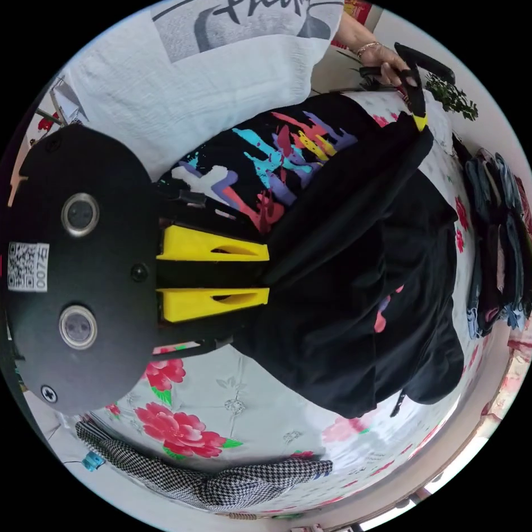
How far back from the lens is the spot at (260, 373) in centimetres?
About 17.9 cm from the camera.
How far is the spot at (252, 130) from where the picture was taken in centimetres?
The depth is 18.6 cm.
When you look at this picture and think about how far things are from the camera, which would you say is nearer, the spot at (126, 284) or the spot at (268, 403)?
That's the spot at (126, 284).
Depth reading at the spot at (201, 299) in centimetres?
Close to 6.9 cm.
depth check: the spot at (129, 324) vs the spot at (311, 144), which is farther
The spot at (311, 144), I'd say.
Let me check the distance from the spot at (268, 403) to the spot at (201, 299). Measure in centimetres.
Around 21.5 cm.
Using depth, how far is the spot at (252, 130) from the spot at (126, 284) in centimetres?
Approximately 25.8 cm.
